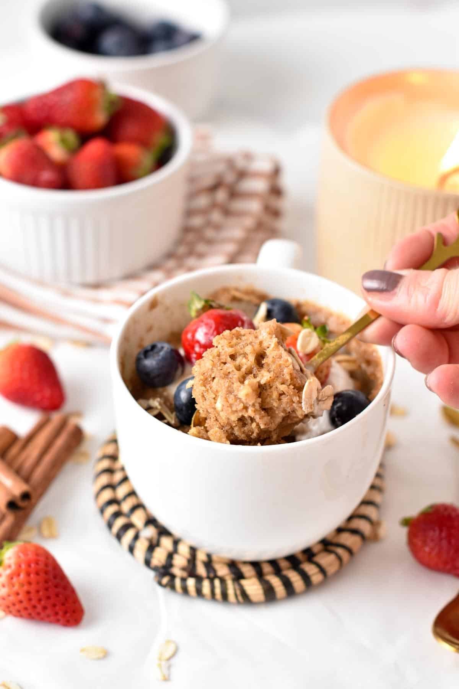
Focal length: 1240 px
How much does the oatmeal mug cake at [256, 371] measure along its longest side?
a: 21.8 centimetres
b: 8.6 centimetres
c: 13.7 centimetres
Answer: b
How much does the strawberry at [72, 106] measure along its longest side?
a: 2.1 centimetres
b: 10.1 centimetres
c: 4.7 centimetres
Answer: c
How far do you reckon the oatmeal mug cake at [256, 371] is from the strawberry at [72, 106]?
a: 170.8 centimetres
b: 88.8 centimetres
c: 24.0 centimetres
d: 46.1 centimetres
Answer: c
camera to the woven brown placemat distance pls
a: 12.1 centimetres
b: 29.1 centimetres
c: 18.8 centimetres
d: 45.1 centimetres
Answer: d
